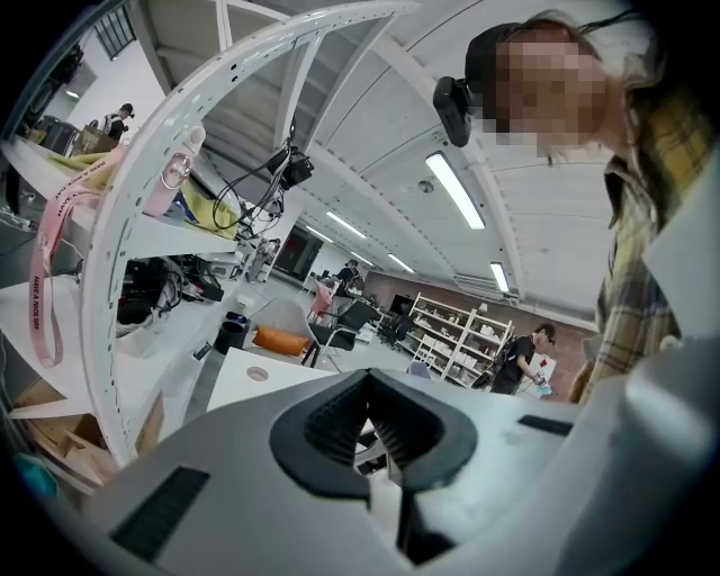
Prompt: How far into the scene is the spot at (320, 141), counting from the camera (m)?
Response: Roughly 2.14m.

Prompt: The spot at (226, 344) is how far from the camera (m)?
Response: About 1.27m from the camera.

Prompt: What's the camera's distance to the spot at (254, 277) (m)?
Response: 4.13m or so.

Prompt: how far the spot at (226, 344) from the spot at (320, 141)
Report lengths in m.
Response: I get 2.99m.

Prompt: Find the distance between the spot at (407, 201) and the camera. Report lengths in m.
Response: I'd say 2.81m.

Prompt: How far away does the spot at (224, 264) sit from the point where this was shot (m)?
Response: That's 1.27m.

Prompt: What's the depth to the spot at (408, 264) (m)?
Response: Depth: 5.04m.

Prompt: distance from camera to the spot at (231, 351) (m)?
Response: 0.39m, roughly.

